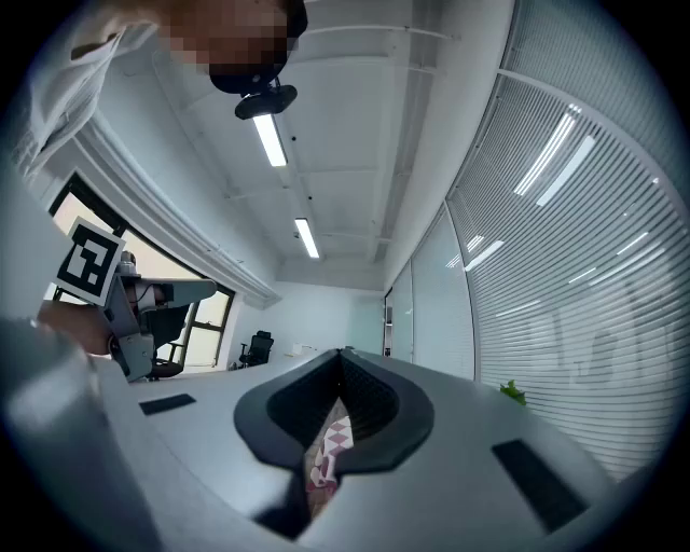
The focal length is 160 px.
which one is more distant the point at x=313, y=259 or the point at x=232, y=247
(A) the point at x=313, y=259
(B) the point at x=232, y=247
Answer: A
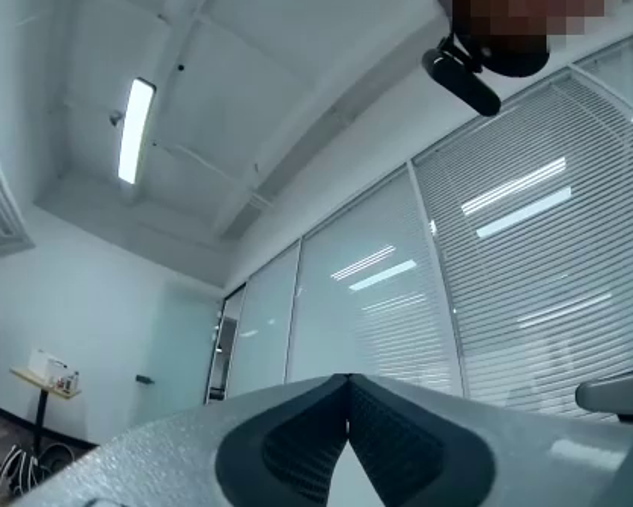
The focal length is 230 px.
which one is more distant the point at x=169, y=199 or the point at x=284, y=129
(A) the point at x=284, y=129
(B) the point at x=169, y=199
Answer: B
